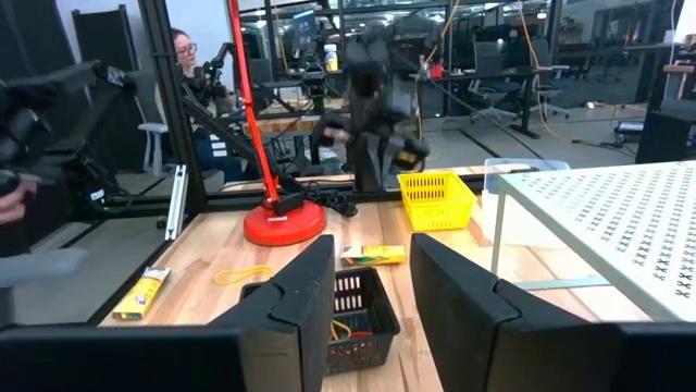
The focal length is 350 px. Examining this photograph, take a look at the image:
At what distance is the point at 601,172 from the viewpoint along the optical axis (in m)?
0.383

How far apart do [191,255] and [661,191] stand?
2.017 ft

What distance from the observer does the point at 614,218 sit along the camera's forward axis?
0.289 meters

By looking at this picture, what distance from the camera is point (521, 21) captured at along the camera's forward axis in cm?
398.0

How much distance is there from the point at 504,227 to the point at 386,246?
205mm

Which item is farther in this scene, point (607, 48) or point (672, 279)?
point (607, 48)

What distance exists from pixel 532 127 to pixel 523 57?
833 millimetres

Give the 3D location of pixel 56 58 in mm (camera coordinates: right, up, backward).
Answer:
(-2467, 1147, -2981)

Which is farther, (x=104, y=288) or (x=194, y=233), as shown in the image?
(x=194, y=233)

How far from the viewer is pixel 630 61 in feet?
13.545

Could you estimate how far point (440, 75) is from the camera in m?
3.822

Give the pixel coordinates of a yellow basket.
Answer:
(437, 201)

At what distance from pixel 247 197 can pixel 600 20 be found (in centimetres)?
491.7

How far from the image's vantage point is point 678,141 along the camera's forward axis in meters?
2.656

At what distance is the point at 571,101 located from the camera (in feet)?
14.441

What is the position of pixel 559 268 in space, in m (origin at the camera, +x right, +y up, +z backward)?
(0.291, -0.102, -0.481)

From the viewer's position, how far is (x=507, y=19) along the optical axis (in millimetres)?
3975

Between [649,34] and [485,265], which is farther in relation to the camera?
[649,34]
